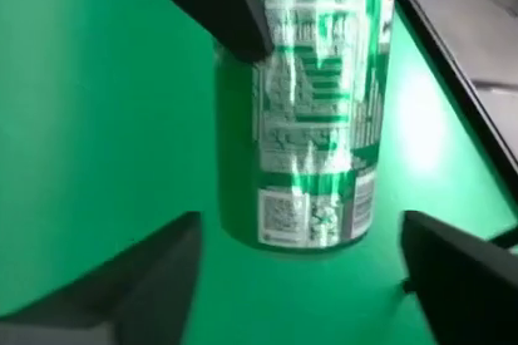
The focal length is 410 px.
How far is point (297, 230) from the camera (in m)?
0.142
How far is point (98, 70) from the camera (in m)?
0.343
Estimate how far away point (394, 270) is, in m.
0.342
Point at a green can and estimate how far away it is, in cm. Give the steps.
Position in the image: (315, 88)
Endpoints: (218, 82), (383, 99)
Apparent size = √((383 − 218)² + (99 − 82)²) = 166 px
Real size ≈ 5.8 cm
Distance = focal length × real size / apparent size = 410 × 5.8 / 166 = 14.3 cm
